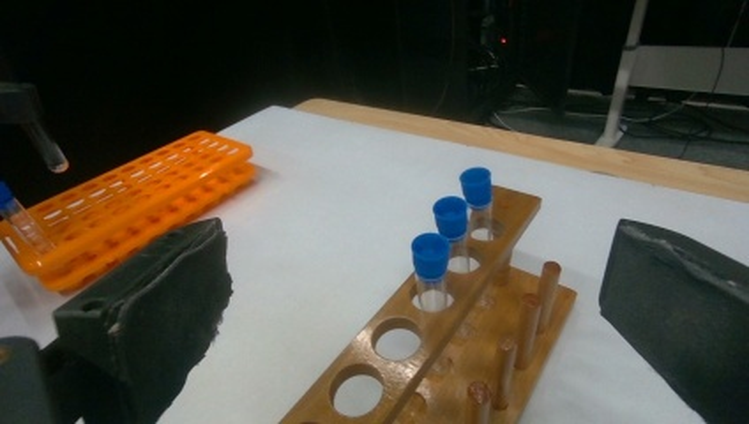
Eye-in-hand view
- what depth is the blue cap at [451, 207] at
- About 7.3 inches
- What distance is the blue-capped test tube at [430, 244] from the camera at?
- About 6.6 inches
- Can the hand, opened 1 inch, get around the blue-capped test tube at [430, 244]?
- Yes
